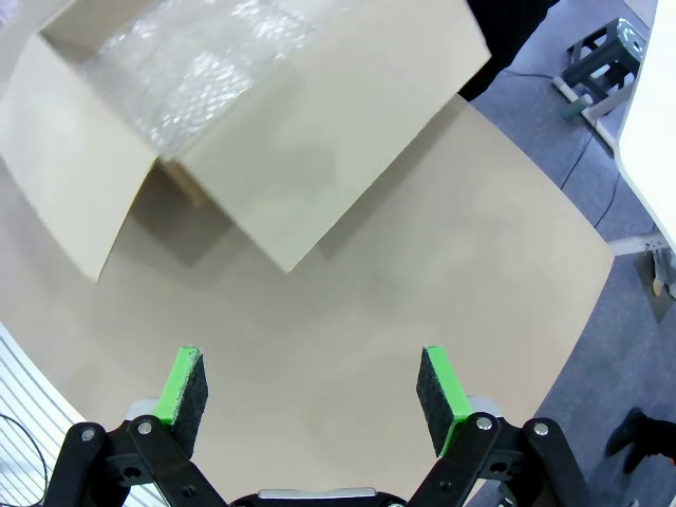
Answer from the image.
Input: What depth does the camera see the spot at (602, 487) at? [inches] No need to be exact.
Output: 54
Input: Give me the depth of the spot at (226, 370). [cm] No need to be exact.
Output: 38
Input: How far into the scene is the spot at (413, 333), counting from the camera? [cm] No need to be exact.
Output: 41
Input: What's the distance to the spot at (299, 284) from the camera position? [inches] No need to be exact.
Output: 16
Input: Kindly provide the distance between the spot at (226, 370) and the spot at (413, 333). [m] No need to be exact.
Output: 0.21
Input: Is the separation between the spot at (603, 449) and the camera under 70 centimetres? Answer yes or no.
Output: No
